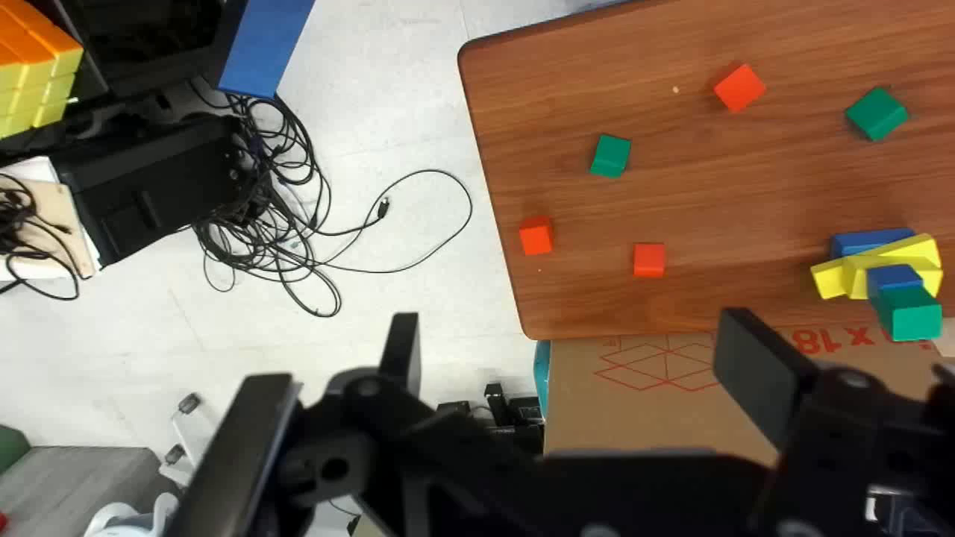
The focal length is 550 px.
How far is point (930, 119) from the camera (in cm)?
45.3
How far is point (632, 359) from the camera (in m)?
0.601
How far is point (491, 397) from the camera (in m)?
1.824
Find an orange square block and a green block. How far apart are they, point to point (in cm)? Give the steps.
Orange square block: pixel (741, 88), depth ≈ 44.6 cm
Green block: pixel (877, 114), depth ≈ 44.7 cm
Gap across the image ≈ 11.3 cm
Depth gap = 44.7 - 44.6 = 0.1 cm
Distance = sqrt(gap across the image^2 + depth gap^2) = sqrt(11.3^2 + 0.1^2) = 11.3 cm
